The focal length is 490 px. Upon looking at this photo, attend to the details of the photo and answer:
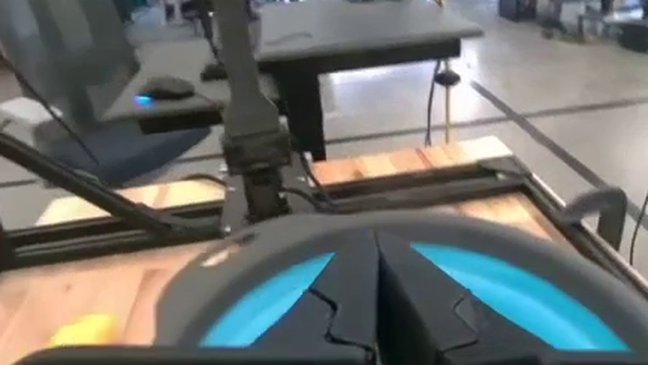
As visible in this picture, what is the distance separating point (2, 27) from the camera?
62.97 inches

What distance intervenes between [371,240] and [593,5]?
5.103 m

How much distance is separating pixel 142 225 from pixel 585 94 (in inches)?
126.21

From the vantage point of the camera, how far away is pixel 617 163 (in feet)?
7.663

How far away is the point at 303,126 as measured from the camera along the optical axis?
3.297 feet

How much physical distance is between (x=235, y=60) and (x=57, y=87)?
1.476 meters

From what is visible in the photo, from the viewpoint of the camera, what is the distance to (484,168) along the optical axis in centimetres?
71.7

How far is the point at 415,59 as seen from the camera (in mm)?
960

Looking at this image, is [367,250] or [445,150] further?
[445,150]

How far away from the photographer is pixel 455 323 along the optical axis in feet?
0.212

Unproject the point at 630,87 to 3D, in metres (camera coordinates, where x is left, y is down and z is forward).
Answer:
(-2.034, -0.629, 3.120)

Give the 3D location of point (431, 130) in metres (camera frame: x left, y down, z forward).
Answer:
(-0.637, -0.305, 2.837)

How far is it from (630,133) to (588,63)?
1.226 m

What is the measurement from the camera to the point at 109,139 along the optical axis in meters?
1.769

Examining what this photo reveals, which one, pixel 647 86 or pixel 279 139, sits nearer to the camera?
pixel 279 139

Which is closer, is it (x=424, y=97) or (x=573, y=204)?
(x=573, y=204)

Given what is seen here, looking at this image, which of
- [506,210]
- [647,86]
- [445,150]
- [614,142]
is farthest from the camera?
[647,86]

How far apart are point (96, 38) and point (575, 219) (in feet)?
6.104

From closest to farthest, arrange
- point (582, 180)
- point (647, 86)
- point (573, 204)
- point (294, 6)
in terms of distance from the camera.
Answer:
point (573, 204)
point (294, 6)
point (582, 180)
point (647, 86)

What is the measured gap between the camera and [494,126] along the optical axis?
2.828m

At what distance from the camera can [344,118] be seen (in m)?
3.109

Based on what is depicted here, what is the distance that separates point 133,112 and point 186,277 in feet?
2.618

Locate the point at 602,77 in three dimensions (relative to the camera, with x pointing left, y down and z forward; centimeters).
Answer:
(-196.1, -74.2, 332.1)
